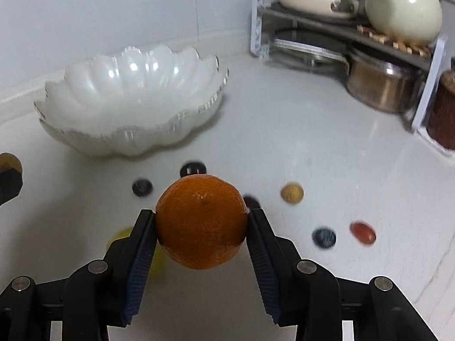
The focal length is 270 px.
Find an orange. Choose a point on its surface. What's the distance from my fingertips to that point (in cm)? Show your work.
Where the fingertips would meet: pixel (204, 217), depth ≈ 12.9 cm
Orange: pixel (202, 221), depth ≈ 10.6 cm
Ahead = object depth - fingertip depth = 10.6 - 12.9 = -2.3 cm
Right of the fingertips ≈ -0.1 cm
Down from the fingertips ≈ -0.5 cm
Distance = √(ahead² + right² + down²) = √((-2.3)² + (-0.1)² + (-0.5)²) = 2.4 cm
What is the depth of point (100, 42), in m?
0.47
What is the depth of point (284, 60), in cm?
60.0
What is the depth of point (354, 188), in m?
0.28
